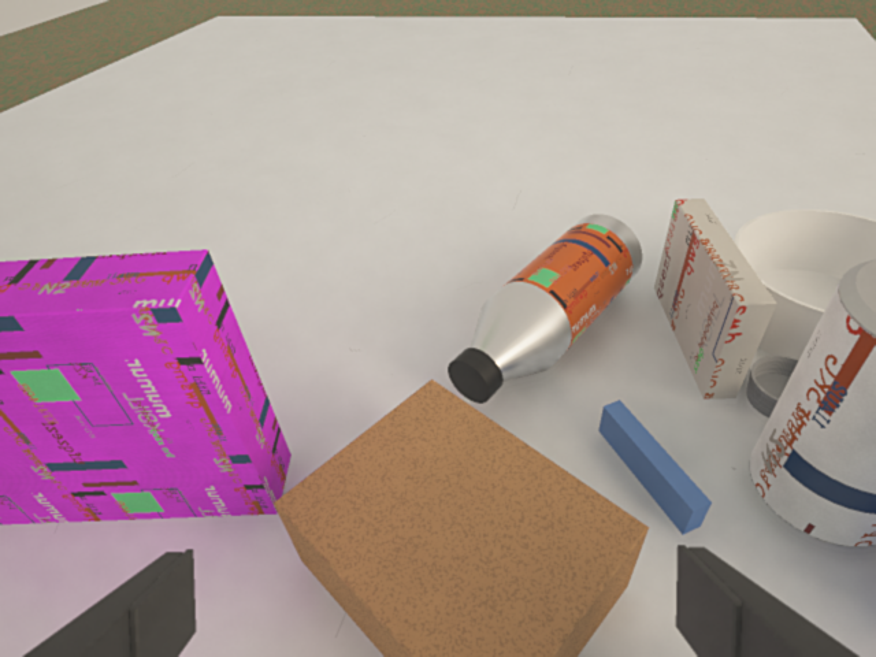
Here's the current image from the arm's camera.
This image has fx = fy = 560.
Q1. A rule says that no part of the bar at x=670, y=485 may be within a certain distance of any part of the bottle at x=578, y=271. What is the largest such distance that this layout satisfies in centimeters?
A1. 4.0

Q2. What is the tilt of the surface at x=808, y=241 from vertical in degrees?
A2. 9

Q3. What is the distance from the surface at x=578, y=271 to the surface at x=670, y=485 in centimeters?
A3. 13.6

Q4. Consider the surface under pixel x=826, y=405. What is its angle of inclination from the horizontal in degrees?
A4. 90

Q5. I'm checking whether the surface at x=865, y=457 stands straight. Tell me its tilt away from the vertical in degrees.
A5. 0

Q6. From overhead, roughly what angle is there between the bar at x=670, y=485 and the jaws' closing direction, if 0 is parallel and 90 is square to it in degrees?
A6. 68

